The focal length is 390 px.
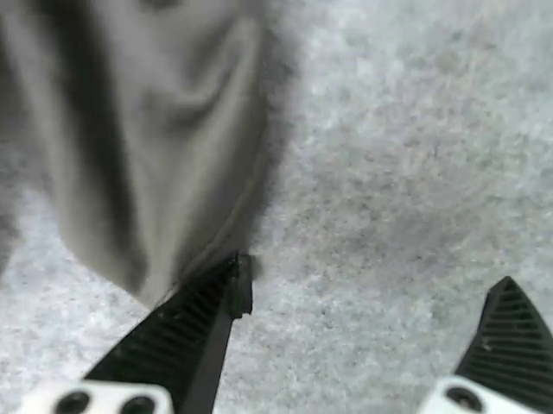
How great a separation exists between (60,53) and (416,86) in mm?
87

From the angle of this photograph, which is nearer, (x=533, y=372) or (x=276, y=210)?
(x=533, y=372)

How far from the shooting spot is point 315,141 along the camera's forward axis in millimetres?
105

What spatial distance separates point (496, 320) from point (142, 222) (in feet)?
0.306

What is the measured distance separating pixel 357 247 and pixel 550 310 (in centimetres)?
6.8

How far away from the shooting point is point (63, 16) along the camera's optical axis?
0.303 feet

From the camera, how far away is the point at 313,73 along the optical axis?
3.87 inches

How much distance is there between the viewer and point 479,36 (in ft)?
0.311

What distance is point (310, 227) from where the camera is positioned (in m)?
0.115

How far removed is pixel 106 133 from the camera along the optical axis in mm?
101

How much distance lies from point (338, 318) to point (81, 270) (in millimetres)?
82

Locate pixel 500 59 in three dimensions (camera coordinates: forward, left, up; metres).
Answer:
(0.097, -0.057, 0.035)

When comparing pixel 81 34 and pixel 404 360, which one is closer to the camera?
pixel 81 34

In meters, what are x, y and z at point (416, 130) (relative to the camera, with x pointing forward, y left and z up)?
(0.104, -0.039, 0.019)

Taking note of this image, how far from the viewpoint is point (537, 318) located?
0.304 feet

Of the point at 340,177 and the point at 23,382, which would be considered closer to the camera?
the point at 340,177

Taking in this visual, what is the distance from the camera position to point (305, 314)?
127mm

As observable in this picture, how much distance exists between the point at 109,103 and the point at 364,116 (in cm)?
6.5

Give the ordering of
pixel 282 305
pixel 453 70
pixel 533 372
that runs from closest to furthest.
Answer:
1. pixel 533 372
2. pixel 453 70
3. pixel 282 305

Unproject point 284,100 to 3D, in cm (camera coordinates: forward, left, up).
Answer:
(10.1, -0.4, 2.6)

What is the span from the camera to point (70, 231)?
0.344 ft

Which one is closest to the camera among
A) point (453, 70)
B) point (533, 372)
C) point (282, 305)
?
point (533, 372)

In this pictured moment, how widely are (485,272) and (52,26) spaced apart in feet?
0.446
